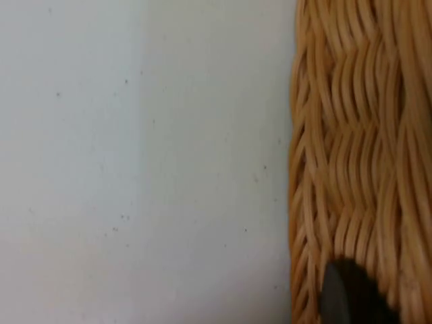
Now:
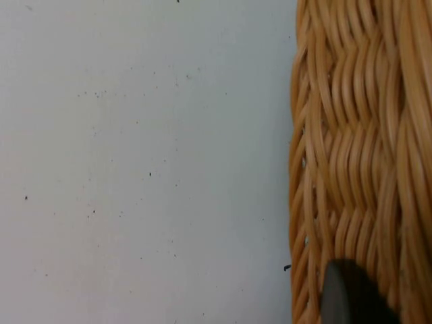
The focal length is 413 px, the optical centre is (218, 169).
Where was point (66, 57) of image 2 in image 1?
out of view
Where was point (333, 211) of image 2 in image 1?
moved
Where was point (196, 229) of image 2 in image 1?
out of view
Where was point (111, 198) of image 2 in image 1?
out of view
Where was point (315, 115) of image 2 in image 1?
moved
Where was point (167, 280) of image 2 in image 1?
out of view
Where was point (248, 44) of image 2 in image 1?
[187, 196]
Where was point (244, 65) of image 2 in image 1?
[182, 240]
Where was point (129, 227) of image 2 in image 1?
out of view
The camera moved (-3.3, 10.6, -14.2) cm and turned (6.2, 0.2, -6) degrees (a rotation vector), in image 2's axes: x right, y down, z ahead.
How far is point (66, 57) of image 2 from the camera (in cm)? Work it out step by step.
In image 1: out of view, so can't triangulate
Depth by eye ~ 20.6 cm
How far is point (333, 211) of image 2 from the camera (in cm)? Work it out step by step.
In image 1: it moved, so can't triangulate
Depth by eye ~ 13.7 cm
